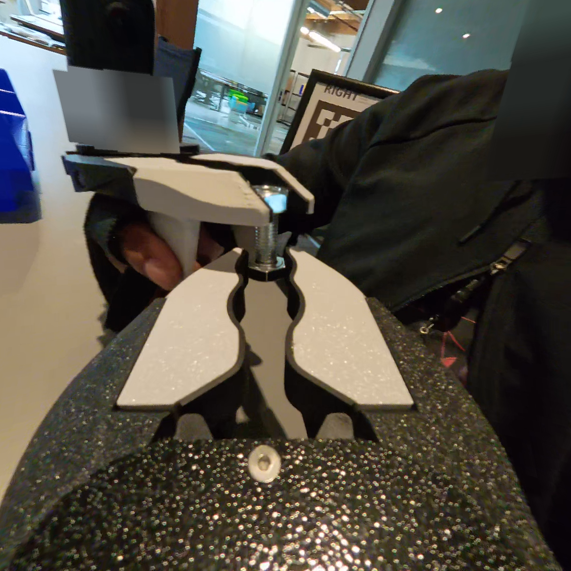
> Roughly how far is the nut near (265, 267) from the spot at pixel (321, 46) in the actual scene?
4.996 m
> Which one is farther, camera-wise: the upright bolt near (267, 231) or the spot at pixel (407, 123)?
the spot at pixel (407, 123)
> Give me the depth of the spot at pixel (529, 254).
0.234 m
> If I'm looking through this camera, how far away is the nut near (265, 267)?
0.117 m
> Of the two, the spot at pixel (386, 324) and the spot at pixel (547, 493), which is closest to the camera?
the spot at pixel (386, 324)
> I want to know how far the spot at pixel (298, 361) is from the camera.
0.075 m
